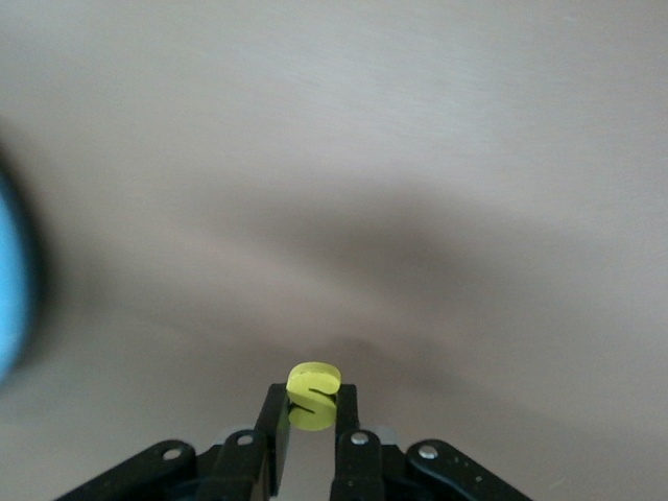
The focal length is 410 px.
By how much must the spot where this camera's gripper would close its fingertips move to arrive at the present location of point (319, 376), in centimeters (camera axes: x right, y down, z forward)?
(0.4, -1.8, -1.6)

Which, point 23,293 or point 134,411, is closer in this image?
point 23,293

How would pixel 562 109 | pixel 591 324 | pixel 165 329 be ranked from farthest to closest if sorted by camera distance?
pixel 165 329
pixel 591 324
pixel 562 109

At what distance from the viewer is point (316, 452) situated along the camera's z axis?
0.23 metres

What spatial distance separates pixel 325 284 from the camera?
20.8 cm

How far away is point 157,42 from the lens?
0.623 feet

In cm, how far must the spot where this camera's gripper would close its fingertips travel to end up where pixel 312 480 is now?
10.1

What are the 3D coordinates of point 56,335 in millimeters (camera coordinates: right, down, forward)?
(-163, 47, 233)

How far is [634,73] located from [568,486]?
20.9 cm

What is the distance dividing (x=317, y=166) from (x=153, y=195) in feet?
0.28

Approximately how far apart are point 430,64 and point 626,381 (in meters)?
0.18

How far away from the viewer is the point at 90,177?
20.9 centimetres

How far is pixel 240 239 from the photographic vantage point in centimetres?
20.8

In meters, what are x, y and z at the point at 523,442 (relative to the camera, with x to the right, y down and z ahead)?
(0.100, 0.100, 0.215)

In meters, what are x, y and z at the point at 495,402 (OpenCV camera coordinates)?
(0.083, 0.078, 0.212)

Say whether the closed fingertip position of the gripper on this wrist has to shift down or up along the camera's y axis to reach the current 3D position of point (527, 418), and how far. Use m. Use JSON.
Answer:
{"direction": "down", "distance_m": 0.024}

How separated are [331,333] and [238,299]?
0.173 feet

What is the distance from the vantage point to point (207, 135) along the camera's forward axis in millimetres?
197

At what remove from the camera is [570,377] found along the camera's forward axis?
204 mm

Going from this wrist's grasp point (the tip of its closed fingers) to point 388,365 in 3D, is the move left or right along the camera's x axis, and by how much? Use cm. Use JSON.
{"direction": "right", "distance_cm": 3.8}

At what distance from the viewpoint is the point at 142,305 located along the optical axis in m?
0.22

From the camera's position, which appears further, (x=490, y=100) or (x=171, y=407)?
(x=171, y=407)

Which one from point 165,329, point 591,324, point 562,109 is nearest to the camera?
point 562,109

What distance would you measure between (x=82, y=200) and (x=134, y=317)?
68mm

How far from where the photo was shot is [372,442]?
117mm

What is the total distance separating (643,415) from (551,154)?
14.2 centimetres

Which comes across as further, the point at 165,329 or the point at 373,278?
the point at 165,329
